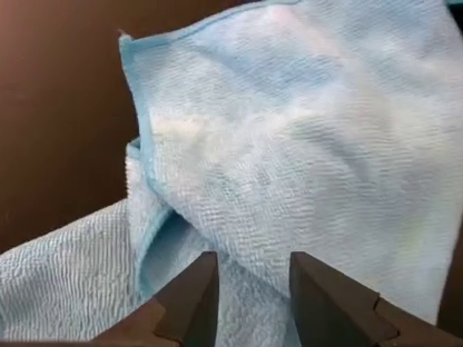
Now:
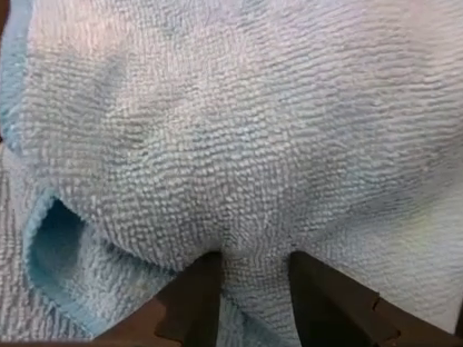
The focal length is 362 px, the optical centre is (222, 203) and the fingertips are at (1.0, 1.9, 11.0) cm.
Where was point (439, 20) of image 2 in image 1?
[390, 106]
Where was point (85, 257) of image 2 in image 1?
[174, 269]
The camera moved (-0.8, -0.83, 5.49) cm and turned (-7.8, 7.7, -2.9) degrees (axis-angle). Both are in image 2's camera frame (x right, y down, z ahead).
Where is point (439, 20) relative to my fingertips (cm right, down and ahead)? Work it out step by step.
Match in image 1: (390, 106)
Lens distortion: small
With the camera's turn undone = (390, 106) rotated by (7.8, -7.7, 2.9) degrees = (346, 65)
Shift in x = 346 − 439 = -93 px
Pixels from centre = 346 − 222 = 124 px
Depth = (focal length × move right − pixels from centre × move ahead) ÷ shift = (362 × (-0.8) − 124 × 5.49) ÷ (-93) = (-289.6 − 680.76) ÷ (-93) = -970.36 ÷ (-93) = 10.4 cm
Right of the camera = (x − centre x) × depth ÷ focal length = (439 − 222) × 10.4 ÷ 362 = 6.2 cm
Down from the camera = (y − centre y) × depth ÷ focal length = (20 − 203) × 10.4 ÷ 362 = -5.3 cm
From the fingertips = (right, down, depth) − fingertips = (6.2, -5.3, 10.4) − (1.0, 1.9, 11.0) = (5.2, -7.2, -0.6) cm
If I closed now, would that point be between the fingertips? no
